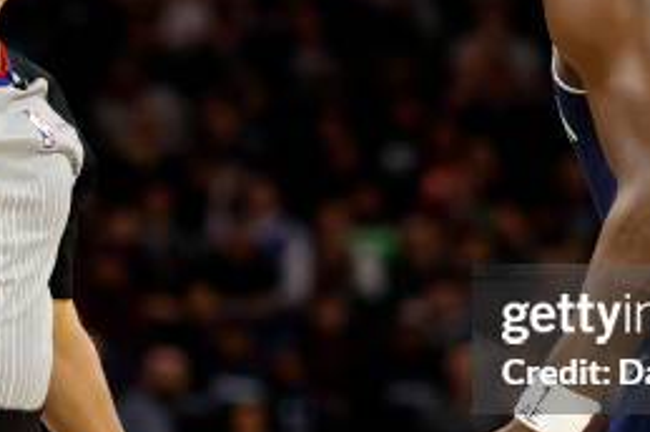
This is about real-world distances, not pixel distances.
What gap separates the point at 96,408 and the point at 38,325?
1.77ft

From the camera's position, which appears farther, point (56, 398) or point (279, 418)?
point (279, 418)

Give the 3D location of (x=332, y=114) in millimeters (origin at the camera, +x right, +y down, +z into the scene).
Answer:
(44, -592, 28246)

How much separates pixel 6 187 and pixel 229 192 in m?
18.8

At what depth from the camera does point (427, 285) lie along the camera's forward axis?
1007 inches

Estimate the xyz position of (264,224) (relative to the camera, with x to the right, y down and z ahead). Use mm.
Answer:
(-328, 48, 26440)

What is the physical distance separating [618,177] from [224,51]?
846 inches

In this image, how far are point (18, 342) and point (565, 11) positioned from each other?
1175 mm

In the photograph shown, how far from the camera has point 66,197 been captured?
28.4 ft

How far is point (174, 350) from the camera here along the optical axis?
78.7 ft

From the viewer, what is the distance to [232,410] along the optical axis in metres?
23.1

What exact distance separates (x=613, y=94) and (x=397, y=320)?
1731 cm

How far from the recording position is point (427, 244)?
26.0 meters

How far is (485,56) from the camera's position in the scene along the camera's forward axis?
2958 centimetres

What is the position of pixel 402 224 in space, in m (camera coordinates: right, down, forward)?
(0.44, 0.05, 27.17)

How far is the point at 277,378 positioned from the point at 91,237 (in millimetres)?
1861

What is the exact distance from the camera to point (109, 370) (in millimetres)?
23698

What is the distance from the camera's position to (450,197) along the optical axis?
89.6 ft

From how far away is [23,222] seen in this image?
8.38m
